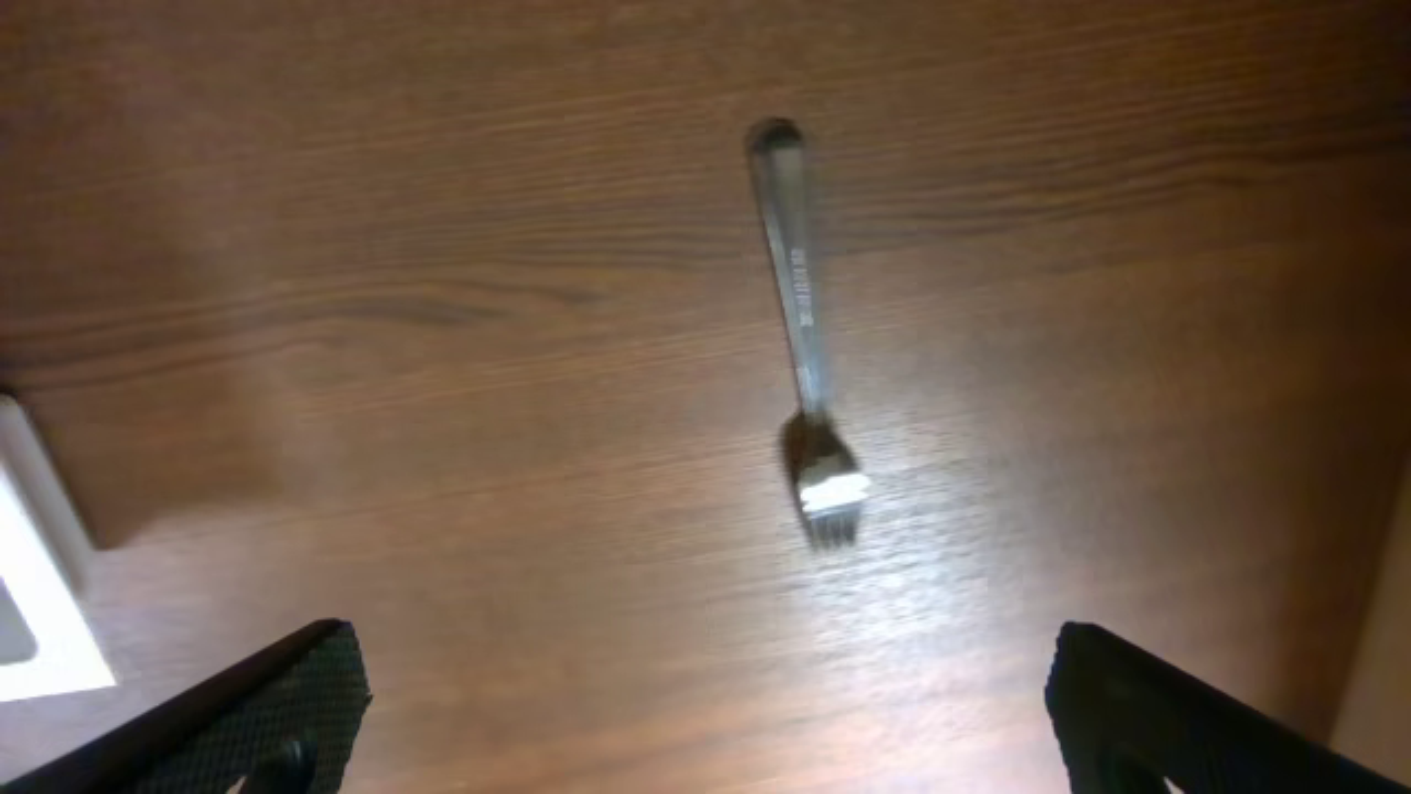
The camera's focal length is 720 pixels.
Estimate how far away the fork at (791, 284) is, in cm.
31.2
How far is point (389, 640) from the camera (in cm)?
32.7
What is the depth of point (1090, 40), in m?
0.260
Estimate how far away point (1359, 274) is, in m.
0.305
